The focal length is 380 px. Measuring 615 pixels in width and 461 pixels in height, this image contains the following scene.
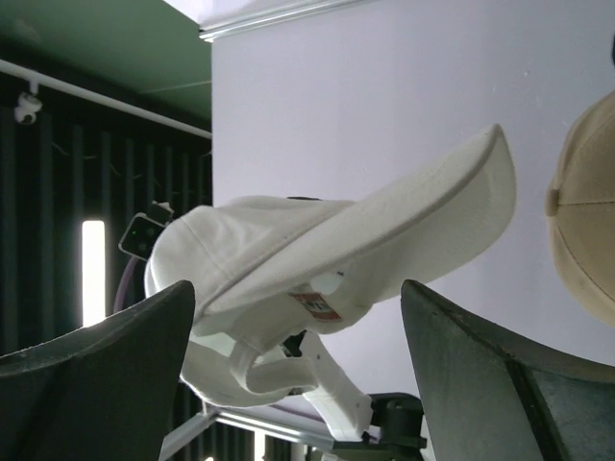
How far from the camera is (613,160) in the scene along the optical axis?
183mm

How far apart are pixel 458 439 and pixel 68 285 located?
84.81 inches

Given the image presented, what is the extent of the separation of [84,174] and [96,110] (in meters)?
0.33

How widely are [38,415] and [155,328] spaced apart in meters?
0.05

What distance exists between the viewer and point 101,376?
7.9 cm

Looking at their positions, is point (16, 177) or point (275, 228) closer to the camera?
point (275, 228)

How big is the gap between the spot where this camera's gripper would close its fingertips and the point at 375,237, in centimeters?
3.7

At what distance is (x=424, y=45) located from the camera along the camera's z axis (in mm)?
778

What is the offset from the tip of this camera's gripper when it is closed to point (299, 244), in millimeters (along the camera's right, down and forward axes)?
(0, -15, 28)

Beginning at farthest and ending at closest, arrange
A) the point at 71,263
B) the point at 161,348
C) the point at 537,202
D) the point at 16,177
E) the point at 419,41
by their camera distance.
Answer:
the point at 71,263 → the point at 16,177 → the point at 419,41 → the point at 537,202 → the point at 161,348

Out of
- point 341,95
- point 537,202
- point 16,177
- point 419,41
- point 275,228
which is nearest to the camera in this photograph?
point 275,228

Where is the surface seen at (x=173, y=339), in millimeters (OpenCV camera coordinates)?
(-43, 34, 121)

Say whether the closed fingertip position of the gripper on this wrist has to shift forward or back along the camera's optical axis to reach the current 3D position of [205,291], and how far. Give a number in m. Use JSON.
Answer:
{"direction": "forward", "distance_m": 0.036}

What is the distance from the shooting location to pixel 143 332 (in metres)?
0.10

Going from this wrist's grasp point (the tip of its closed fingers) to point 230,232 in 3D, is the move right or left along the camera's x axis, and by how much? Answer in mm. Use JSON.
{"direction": "left", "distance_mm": 39}

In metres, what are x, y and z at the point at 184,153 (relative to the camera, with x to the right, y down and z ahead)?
(-0.825, -0.544, 2.534)

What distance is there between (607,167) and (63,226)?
6.974 ft

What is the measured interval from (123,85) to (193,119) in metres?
0.51

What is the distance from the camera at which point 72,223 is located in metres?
1.85

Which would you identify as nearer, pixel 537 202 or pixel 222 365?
pixel 222 365

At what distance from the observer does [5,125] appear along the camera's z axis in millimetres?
1545

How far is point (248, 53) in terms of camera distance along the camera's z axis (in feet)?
3.12

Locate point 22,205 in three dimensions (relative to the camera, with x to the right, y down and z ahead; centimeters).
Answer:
(-126.7, -12.8, 165.5)

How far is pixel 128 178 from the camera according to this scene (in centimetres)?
212.6

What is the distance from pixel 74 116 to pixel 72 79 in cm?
18.3

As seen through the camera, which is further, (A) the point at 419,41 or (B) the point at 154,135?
(B) the point at 154,135

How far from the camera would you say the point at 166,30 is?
140.8cm
